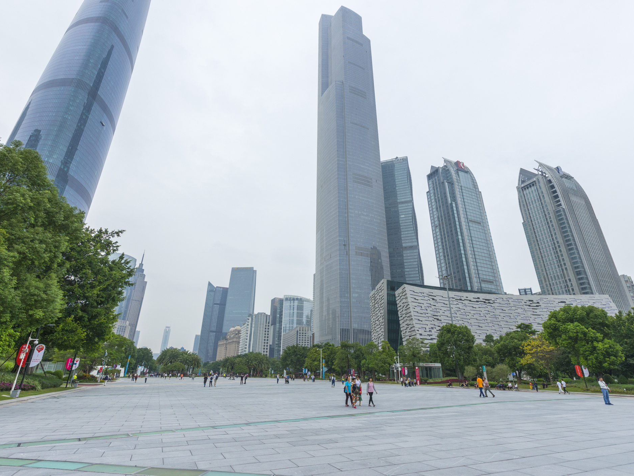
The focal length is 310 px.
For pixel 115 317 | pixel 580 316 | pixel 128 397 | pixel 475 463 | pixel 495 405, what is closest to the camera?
pixel 475 463

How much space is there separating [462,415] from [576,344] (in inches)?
1619

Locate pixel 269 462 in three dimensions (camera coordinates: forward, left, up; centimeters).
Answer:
(676, 101, -488)

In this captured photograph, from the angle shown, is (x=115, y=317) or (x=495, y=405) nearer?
(x=495, y=405)

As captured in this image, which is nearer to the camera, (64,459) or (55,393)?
(64,459)

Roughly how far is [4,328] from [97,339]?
14.0 meters

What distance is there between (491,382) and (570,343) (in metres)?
16.0

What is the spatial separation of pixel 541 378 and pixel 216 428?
238ft

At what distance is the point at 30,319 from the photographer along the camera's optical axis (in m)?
23.0

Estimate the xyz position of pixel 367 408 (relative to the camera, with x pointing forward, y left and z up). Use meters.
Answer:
(18.66, -3.08, -10.29)

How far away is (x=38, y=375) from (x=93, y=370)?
134 feet

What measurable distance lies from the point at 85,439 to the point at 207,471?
5740mm

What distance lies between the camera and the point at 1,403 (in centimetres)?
1807

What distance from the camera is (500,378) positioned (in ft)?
175

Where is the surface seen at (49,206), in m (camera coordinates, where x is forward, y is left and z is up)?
(22.99, 19.42, 2.29)

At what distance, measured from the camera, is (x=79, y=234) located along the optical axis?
26.8m

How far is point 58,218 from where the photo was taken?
24010mm

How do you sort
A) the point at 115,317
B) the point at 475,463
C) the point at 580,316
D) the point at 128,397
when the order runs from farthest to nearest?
the point at 580,316 > the point at 115,317 > the point at 128,397 > the point at 475,463

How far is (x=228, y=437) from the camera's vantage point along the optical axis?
9695 millimetres

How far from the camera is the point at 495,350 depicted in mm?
62053

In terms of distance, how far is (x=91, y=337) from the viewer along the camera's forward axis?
32.8 meters

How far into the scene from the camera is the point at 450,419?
13878 mm

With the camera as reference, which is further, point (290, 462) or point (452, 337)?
point (452, 337)
